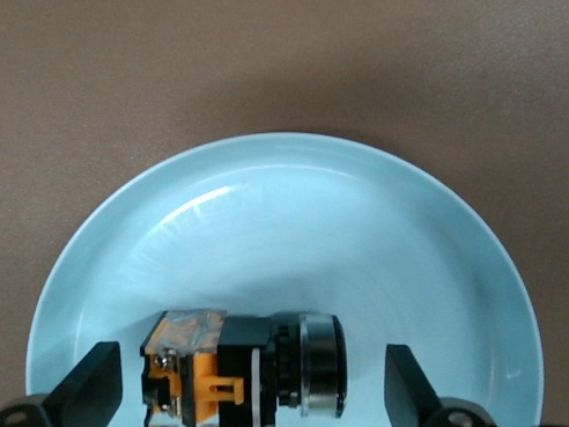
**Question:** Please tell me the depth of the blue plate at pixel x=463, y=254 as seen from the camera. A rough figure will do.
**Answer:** approximately 16 centimetres

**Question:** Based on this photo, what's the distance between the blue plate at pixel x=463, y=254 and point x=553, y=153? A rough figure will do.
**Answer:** approximately 5 centimetres

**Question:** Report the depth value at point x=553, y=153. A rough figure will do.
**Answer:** approximately 17 centimetres

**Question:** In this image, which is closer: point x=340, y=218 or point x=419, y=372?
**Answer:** point x=419, y=372

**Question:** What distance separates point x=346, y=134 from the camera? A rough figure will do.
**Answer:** approximately 17 centimetres

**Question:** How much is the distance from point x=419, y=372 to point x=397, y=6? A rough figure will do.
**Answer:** approximately 12 centimetres

